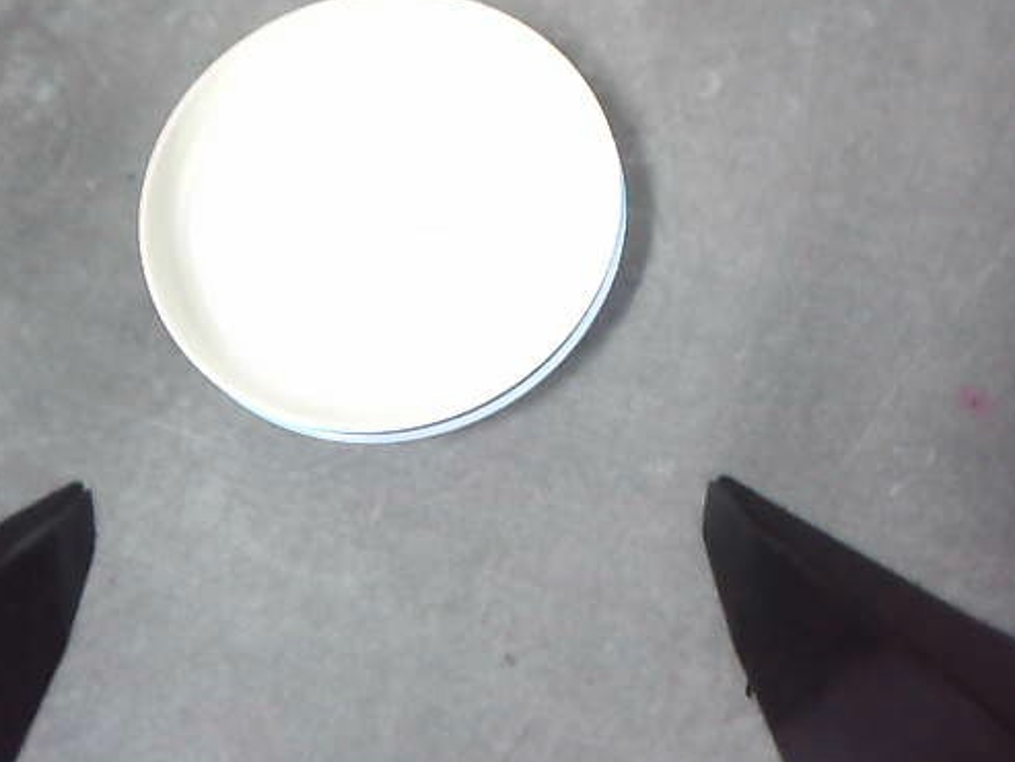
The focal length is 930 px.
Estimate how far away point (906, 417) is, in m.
0.343
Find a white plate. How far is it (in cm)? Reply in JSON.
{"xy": [383, 209], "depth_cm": 41.8}
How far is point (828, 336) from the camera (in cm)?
36.1
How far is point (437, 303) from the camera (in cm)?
39.5
